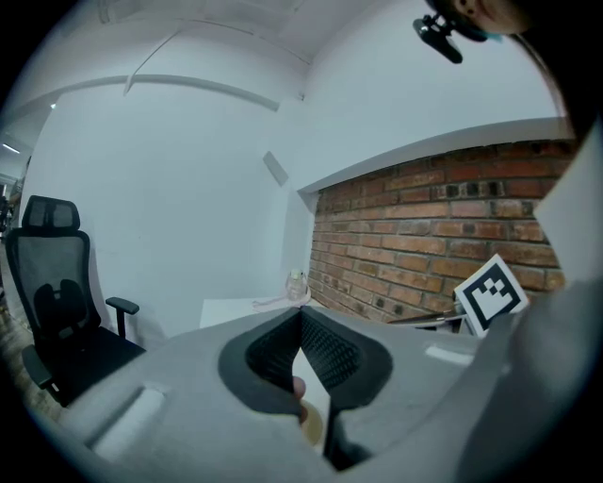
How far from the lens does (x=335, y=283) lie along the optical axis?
0.705 meters

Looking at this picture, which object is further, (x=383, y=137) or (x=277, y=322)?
(x=383, y=137)

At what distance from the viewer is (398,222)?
0.471 m

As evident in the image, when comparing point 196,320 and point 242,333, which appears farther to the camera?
point 196,320

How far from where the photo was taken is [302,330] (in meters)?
0.096

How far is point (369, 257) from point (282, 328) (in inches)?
22.35

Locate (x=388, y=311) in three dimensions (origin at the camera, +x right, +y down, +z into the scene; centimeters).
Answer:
(32.6, 27.5, 44.7)

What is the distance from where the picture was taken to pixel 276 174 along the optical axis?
91.6cm

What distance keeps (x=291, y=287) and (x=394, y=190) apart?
697mm

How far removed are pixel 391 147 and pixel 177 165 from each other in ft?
3.453

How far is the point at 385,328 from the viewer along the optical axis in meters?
0.066

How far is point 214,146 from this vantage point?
28.31 inches

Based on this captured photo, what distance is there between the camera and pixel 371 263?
1.795 feet

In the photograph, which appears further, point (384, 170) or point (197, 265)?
point (197, 265)

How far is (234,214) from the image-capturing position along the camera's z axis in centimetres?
81.2

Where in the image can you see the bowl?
[313,426]

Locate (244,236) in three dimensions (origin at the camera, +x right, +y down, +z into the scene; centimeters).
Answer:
(-34.9, -1.2, 84.3)

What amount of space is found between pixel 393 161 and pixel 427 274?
40.3 centimetres
